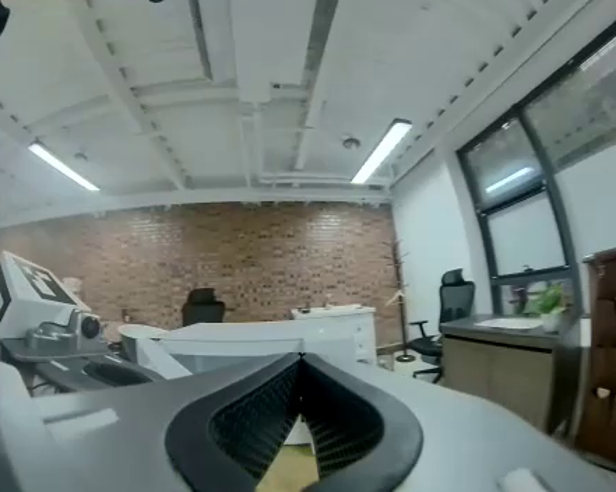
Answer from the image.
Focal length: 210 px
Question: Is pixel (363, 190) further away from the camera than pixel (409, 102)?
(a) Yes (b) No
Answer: a

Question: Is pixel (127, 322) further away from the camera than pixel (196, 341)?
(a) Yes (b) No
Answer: a

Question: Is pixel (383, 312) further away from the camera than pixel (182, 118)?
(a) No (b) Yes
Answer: b

